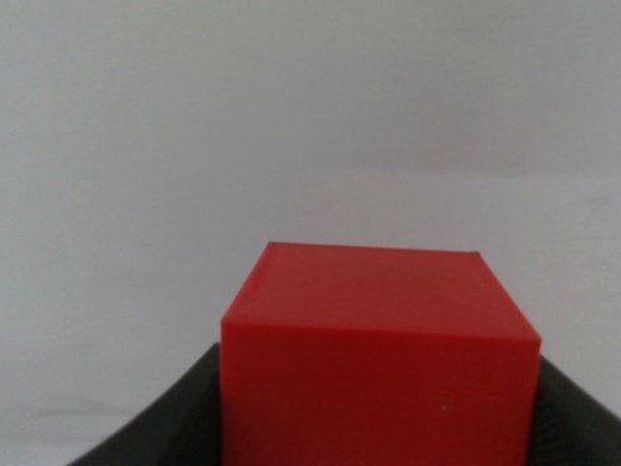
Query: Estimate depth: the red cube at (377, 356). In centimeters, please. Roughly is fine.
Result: 10
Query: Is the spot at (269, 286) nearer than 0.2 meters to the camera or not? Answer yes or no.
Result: yes
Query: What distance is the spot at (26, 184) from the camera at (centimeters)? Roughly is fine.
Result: 22
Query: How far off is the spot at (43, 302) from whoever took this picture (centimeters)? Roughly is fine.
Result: 22
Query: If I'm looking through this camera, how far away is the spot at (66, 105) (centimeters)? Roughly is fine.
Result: 21
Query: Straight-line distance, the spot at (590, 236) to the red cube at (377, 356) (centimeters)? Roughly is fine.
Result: 14
